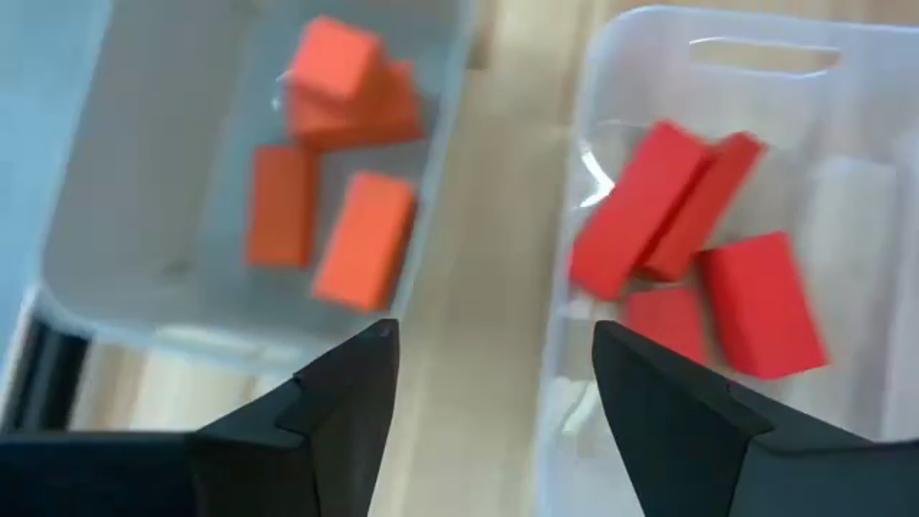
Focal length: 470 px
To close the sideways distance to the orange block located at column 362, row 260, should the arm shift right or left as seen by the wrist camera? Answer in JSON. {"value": "left"}
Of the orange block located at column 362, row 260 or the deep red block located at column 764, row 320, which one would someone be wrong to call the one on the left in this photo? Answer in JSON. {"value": "the deep red block"}
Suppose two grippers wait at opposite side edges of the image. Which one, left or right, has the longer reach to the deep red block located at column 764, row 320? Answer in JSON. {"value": "left"}
